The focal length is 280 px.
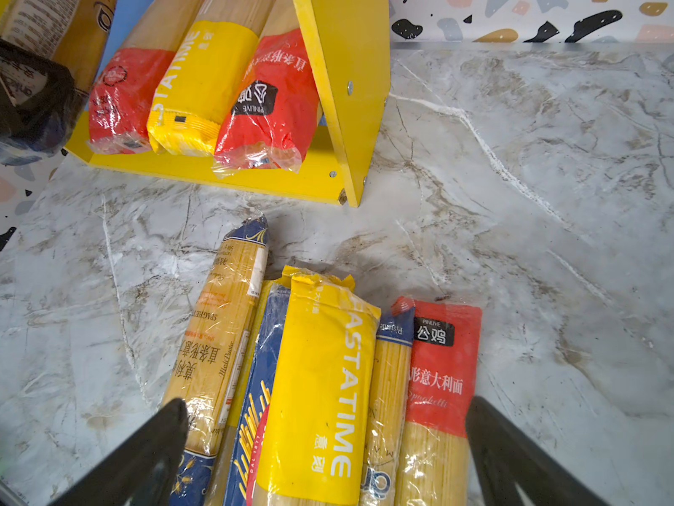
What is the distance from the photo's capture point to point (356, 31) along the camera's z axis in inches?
9.52

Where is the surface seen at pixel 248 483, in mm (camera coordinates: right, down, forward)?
(-72, 176, 231)

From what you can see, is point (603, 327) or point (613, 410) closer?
point (613, 410)

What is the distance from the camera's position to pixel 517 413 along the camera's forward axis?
263mm

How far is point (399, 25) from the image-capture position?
0.47m

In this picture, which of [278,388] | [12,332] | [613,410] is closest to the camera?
[278,388]

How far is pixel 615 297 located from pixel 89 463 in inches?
23.04

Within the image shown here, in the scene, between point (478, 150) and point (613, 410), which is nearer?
point (613, 410)

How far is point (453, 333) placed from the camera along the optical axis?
0.27m

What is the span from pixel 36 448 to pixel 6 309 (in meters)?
0.22

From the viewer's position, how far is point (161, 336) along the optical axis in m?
0.36

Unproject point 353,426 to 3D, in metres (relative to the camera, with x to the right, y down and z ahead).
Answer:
(0.013, 0.126, 0.222)

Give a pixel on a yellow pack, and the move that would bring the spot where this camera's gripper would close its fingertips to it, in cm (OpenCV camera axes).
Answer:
[314,385], offset (-1.4, 4.9, 13.2)

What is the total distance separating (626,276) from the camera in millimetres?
284

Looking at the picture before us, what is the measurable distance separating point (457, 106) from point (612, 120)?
17.2cm

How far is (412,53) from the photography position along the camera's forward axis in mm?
445

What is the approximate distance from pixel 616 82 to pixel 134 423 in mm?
699

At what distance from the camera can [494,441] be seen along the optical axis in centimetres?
8.1
